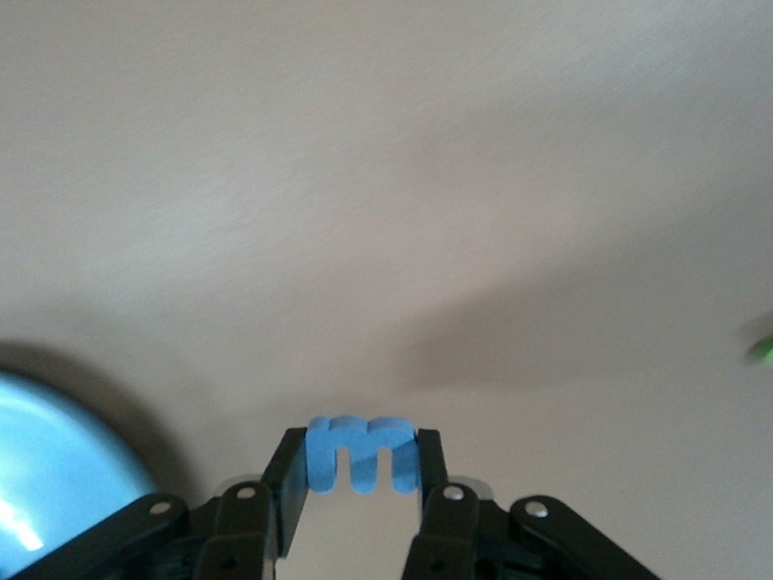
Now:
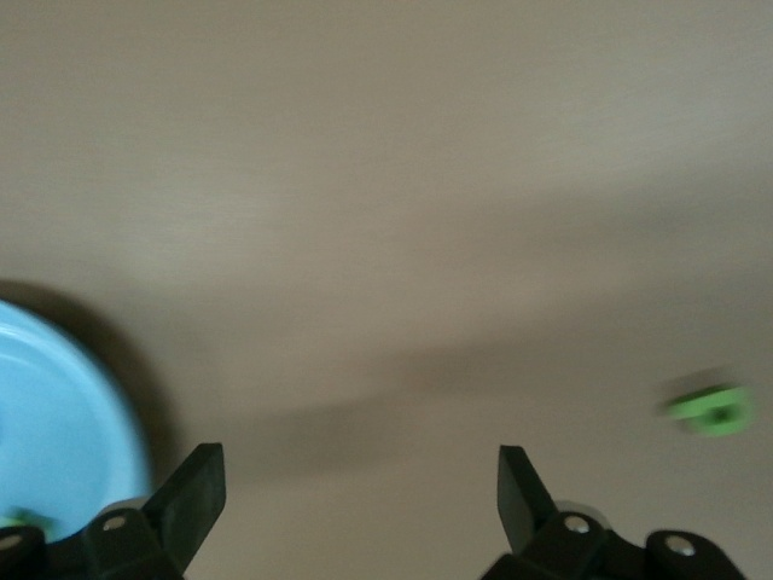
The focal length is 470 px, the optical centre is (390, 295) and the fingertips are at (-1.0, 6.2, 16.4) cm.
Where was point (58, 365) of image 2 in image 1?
[49, 421]
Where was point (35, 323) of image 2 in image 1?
[17, 384]
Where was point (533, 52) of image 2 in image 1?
out of view
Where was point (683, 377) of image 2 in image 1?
[760, 316]
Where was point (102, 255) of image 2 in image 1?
[66, 298]
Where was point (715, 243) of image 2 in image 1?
out of view
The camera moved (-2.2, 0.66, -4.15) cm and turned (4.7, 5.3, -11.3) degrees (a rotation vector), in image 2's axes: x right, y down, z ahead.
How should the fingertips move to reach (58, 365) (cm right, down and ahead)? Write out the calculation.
In image 1: (49, 421)
Lens distortion: small
Corrected for the turn = (49, 421) rotated by (-4.7, -5.3, 11.3) degrees = (-55, 393)
Parallax in x = -55 - 58 = -113 px
Pixels from centre = -55 - 390 = -445 px
Depth = (focal length * move right - pixels from centre * move ahead) / parallax = (470 * (-2.2) - (-445) * (-4.15)) / (-113) = (-1034 - 1846.75) / (-113) = -2880.75 / (-113) = 25.5 cm
Right of the camera: about -18.2 cm
Down from the camera: about 3.9 cm
From the fingertips = (right, down, depth) - fingertips = (-18.2, 3.9, 25.5) - (-1.0, 6.2, 16.4) = (-17.2, -2.3, 9.1) cm
Between the fingers? no
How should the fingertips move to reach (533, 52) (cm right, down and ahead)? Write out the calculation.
In image 1: out of view, so can't triangulate
Depth by eye: about 22.1 cm
Right of the camera = (x - centre x) * depth / focal length = (533 - 390) * 22.1 / 470 = 6.7 cm
Down from the camera = (y - centre y) * depth / focal length = (52 - 295) * 22.1 / 470 = -11.4 cm
From the fingertips = (right, down, depth) - fingertips = (6.7, -11.4, 22.1) - (-1.0, 6.2, 16.4) = (7.7, -17.6, 5.7) cm
Between the fingers? no
